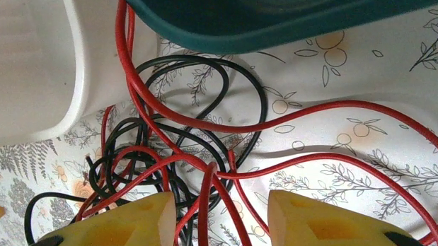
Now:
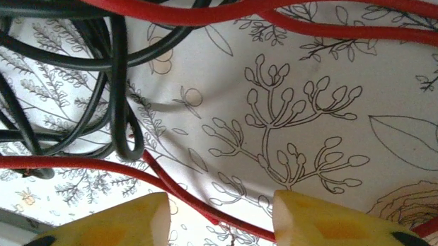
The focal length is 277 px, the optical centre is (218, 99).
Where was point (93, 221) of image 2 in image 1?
on the gripper
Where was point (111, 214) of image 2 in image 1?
on the gripper
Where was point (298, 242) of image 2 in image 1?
on the gripper
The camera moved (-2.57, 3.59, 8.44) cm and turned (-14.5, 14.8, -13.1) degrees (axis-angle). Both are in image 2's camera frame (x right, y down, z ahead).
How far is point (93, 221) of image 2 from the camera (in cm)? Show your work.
Same point in image 1: it moves with the camera, so can't triangulate
Depth by eye ≈ 7.1 cm
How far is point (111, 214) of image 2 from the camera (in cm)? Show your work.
Same point in image 1: it moves with the camera, so can't triangulate
Depth by eye ≈ 7.4 cm
